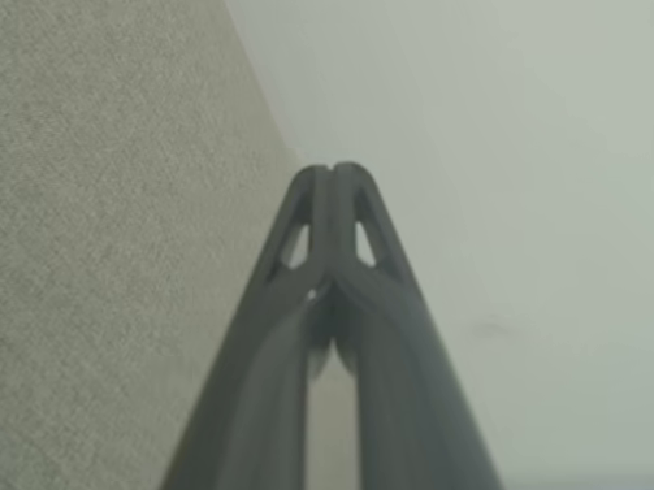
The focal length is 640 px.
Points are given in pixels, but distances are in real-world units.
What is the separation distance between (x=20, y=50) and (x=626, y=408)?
42.85 inches

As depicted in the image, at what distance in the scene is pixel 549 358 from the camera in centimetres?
98.6

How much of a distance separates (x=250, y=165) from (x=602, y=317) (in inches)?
27.70

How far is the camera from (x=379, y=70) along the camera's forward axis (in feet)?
2.18

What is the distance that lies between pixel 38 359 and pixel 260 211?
190 millimetres

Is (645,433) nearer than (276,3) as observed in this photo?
No

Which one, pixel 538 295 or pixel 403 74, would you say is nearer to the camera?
pixel 403 74

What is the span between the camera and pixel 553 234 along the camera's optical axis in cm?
81.0

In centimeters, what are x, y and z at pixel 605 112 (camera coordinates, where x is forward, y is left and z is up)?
(67.7, -30.6, 14.5)

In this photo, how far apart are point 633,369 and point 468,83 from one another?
1.905 ft

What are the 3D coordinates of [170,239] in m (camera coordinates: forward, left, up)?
(0.290, 0.069, 0.003)

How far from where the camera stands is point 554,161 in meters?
0.73

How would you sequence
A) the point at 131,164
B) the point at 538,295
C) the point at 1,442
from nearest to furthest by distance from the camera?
the point at 1,442
the point at 131,164
the point at 538,295

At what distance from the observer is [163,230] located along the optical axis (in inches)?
11.19

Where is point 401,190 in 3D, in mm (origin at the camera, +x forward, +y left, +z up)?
(771, -89, 67)

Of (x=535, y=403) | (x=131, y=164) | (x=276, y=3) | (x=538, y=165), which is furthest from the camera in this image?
(x=535, y=403)

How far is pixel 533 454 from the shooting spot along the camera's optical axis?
46.44 inches

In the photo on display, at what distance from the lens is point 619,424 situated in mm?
1095

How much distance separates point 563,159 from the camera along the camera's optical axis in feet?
2.39

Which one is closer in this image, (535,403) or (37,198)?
(37,198)

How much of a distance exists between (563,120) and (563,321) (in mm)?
351

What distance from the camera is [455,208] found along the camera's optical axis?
0.79 m

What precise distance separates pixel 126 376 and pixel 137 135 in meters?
0.10
